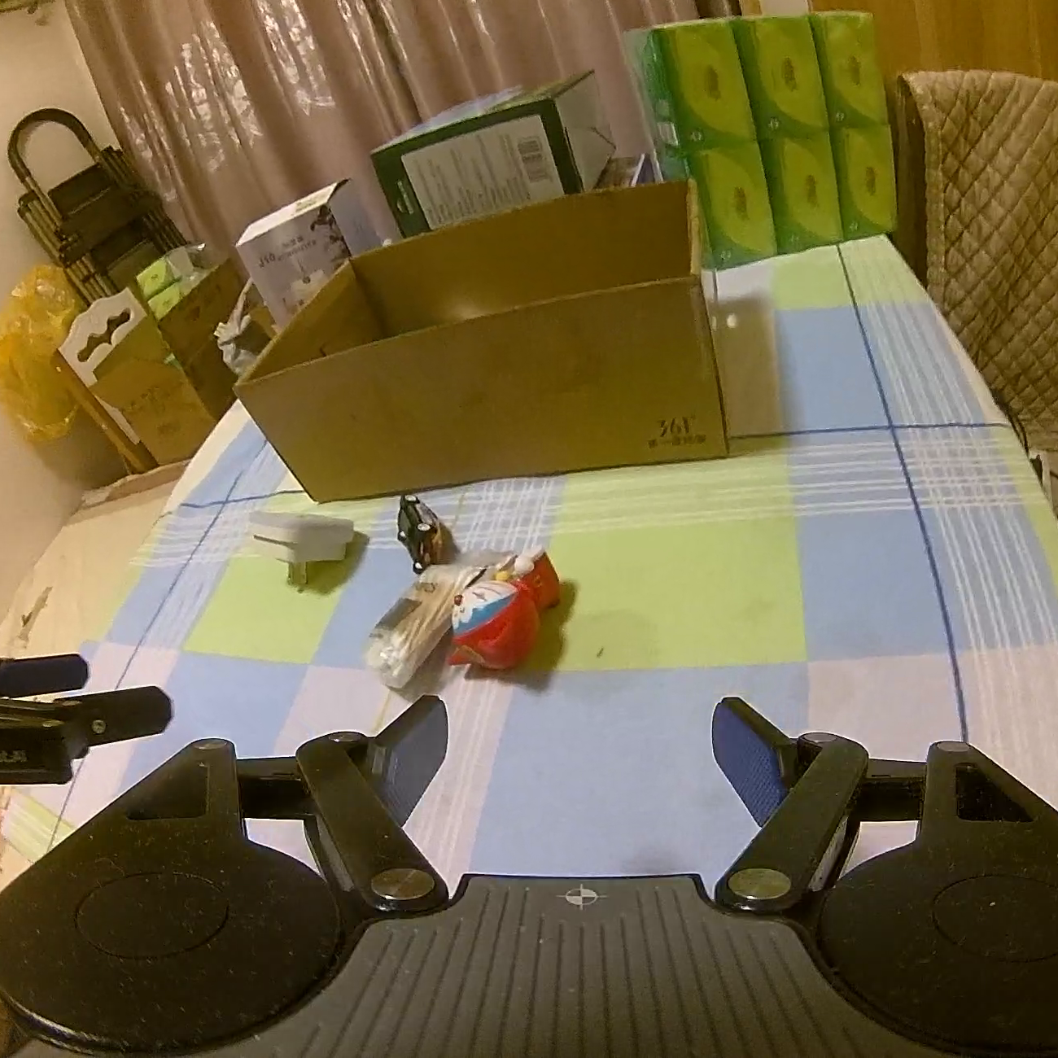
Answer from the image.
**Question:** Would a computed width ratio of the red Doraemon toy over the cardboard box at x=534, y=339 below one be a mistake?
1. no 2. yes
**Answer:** 1

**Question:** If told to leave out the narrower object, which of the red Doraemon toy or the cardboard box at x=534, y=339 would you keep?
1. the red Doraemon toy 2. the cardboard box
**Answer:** 2

